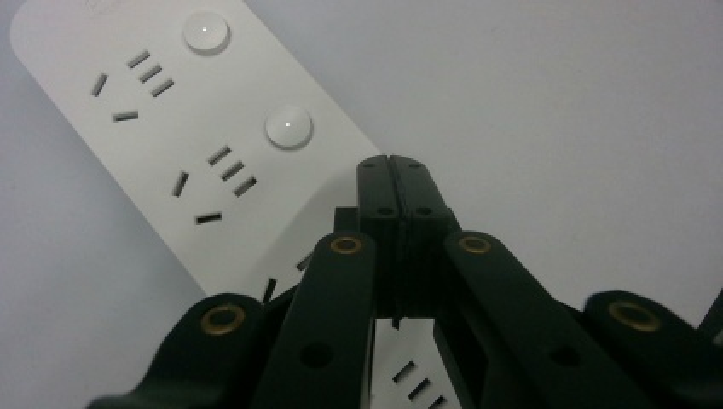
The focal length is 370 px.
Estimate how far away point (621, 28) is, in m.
0.164
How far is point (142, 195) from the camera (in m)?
0.108
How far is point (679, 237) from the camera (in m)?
0.145
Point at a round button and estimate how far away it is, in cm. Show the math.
Pixel: (207, 33)
Opposite edges: (183, 33), (229, 33)
Size in the image = 229 − 183 = 46 px
True size ≈ 1.5 cm
Depth = focal length × true size ÷ size in the image = 370 × 1.5 ÷ 46 = 12.1 cm
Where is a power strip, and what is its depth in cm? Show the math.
Pixel: (224, 140)
Opposite edges: (118, 181), (277, 42)
Size in the image = √((277 − 118)² + (181 − 42)²) = 211 px
True size ≈ 6.5 cm
Depth = focal length × true size ÷ size in the image = 370 × 6.5 ÷ 211 = 11.4 cm
